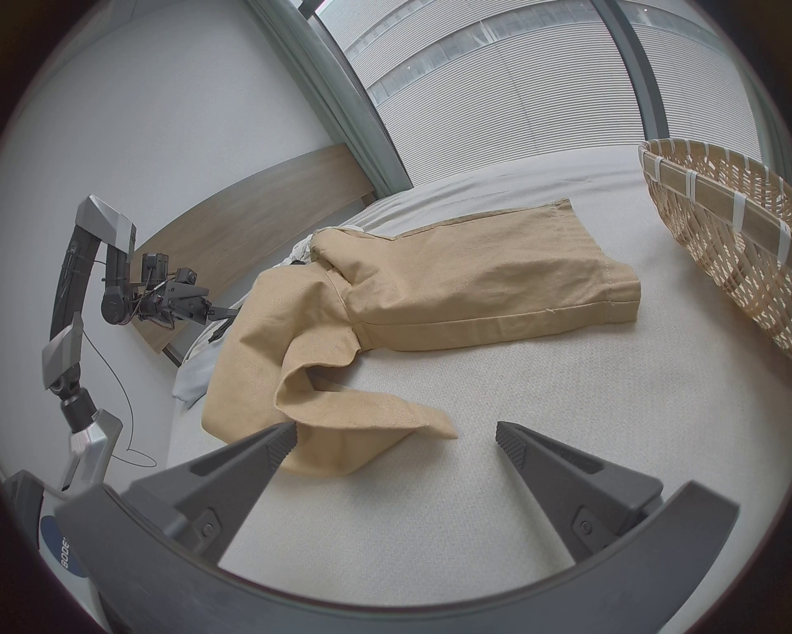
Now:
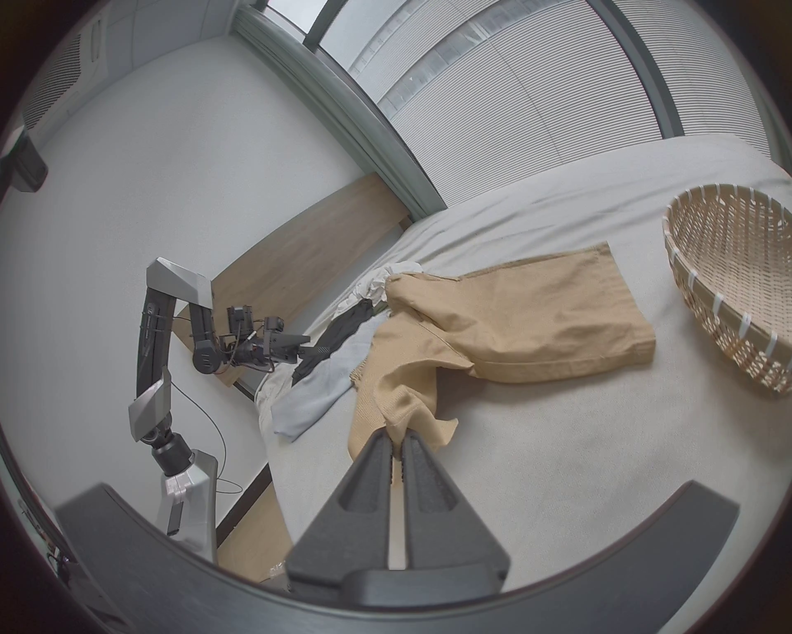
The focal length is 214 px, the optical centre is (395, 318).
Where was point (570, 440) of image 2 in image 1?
[486, 443]
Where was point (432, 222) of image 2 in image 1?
[393, 198]
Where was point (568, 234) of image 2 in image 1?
[524, 196]
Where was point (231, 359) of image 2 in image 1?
[136, 310]
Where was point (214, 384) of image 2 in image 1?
[143, 348]
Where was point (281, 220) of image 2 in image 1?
[235, 179]
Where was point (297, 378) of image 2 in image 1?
[210, 341]
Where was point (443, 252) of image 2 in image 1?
[390, 220]
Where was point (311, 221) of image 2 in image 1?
[266, 183]
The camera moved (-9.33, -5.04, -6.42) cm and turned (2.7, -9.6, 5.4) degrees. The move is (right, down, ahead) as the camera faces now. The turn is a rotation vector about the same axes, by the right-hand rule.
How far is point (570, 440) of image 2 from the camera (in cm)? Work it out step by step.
Match in image 1: (486, 443)
Lens distortion: too large to triangulate
Depth by eye: about 14.0 cm
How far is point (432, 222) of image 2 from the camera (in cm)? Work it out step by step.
Match in image 1: (393, 198)
Lens distortion: too large to triangulate
Depth by eye: about 112.9 cm
